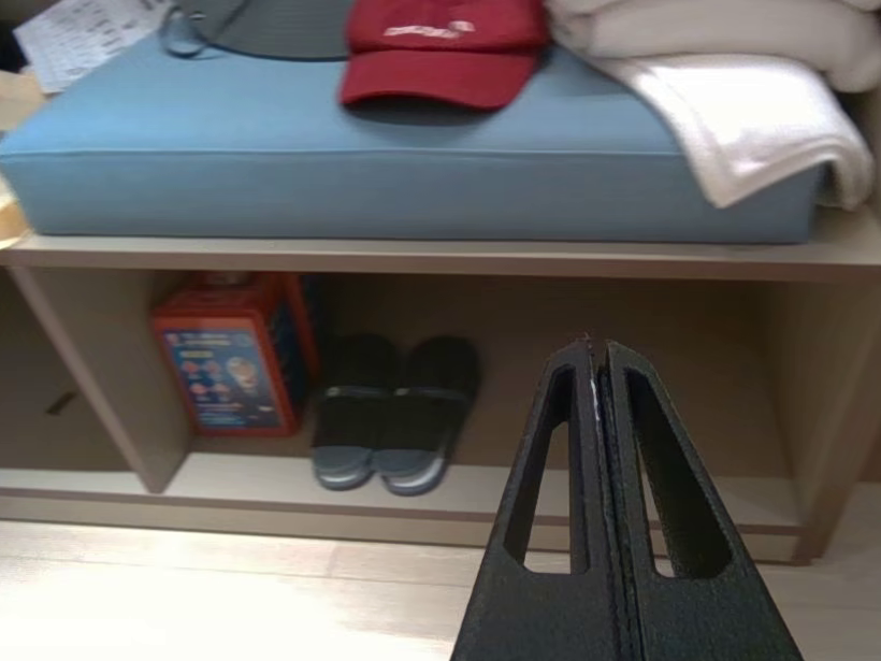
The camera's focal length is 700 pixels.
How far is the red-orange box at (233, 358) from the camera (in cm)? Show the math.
Real size ≈ 20.2 cm
Endpoints: (211, 283), (256, 434)
Size in pixels = √((256 − 211)² + (434 − 283)²) = 158 px
Distance from the camera = focal length × real size ÷ size in pixels = 700 × 20.2 ÷ 158 = 89.5 cm
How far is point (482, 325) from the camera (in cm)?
110.8
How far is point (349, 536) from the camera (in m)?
0.897
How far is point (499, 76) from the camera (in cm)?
60.6
